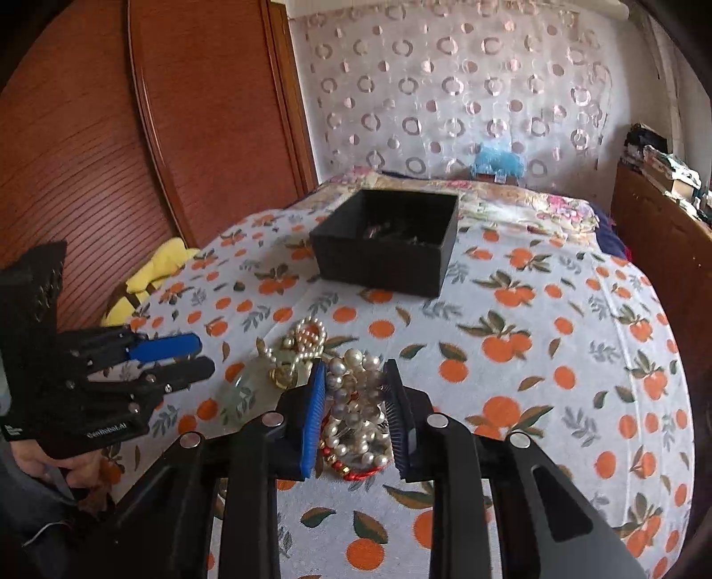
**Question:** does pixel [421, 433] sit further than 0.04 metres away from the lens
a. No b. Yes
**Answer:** b

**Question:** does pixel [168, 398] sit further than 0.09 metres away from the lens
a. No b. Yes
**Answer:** b

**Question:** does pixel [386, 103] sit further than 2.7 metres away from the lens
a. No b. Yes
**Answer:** a

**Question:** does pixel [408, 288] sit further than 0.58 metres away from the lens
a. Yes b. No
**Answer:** b

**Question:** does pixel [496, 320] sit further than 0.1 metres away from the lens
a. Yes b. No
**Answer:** a

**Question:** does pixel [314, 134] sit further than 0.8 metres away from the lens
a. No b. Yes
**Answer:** b

